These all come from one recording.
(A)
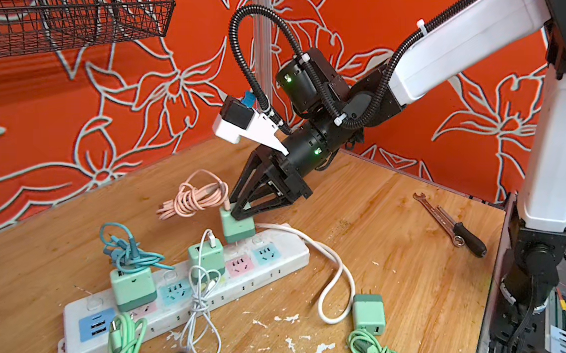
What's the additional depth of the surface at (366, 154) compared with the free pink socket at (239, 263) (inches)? 15.7 inches
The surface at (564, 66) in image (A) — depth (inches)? 11.4 inches
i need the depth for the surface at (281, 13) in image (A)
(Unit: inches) 36.1 inches
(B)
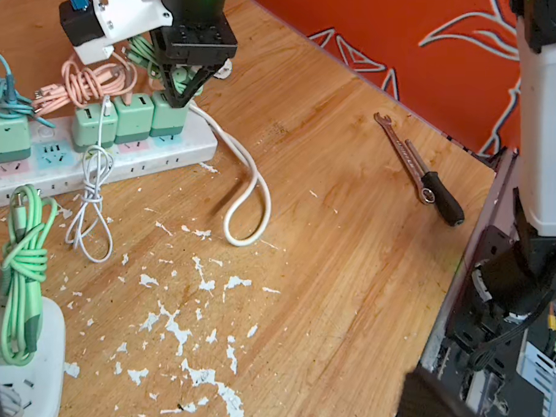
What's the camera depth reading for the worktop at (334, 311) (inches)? 18.1 inches
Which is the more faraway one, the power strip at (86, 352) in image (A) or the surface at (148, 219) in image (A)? the surface at (148, 219) in image (A)
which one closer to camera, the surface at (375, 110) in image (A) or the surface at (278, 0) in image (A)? the surface at (375, 110) in image (A)
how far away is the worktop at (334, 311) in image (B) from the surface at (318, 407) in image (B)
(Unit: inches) 3.6 inches
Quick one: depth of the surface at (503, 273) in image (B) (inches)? 20.4 inches
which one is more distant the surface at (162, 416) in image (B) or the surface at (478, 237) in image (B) the surface at (478, 237) in image (B)
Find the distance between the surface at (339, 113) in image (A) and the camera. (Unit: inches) 17.1 inches
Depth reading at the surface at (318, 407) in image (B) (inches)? 15.7 inches
